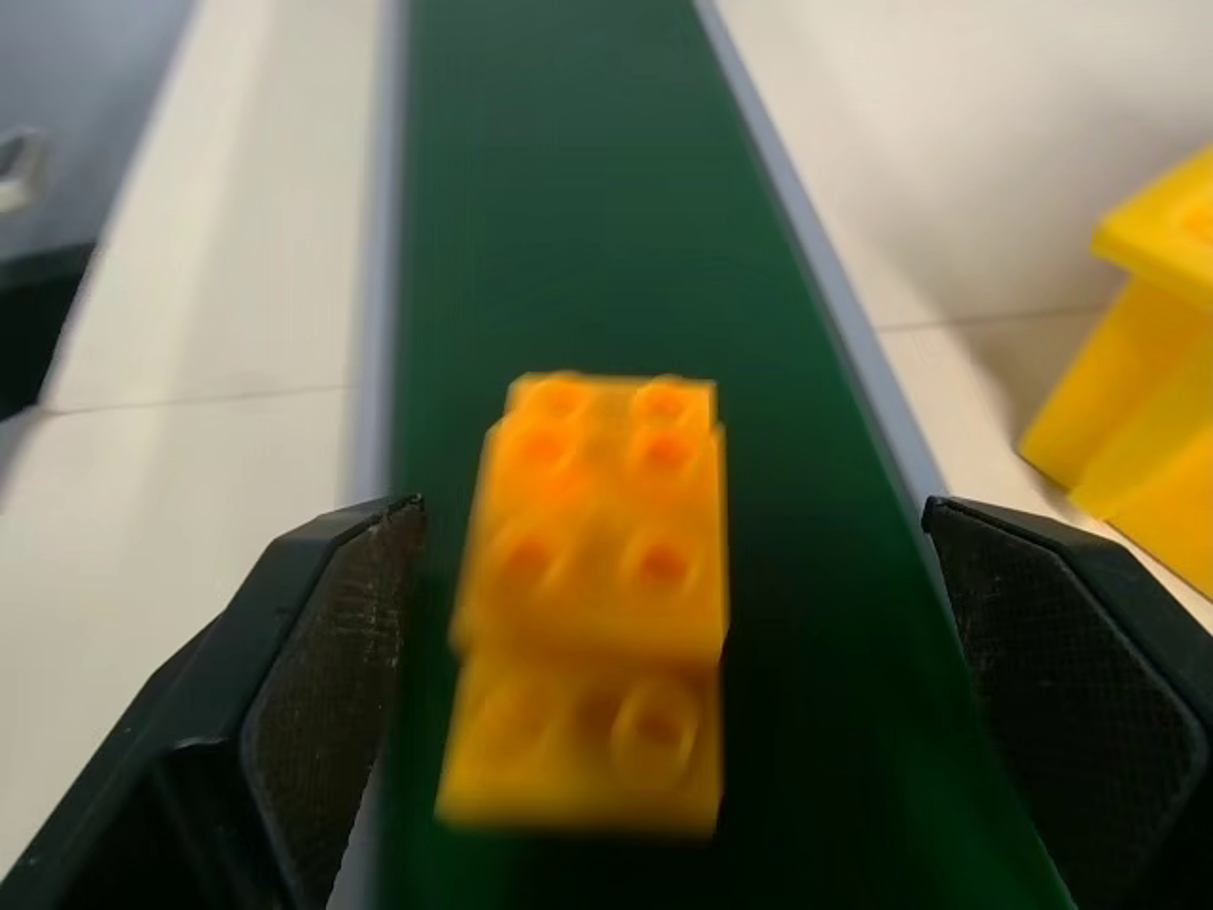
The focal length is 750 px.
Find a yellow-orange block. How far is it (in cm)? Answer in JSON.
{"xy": [592, 611], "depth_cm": 8.6}
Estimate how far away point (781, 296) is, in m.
0.141
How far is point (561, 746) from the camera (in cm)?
8.2
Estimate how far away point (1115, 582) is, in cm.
6.8
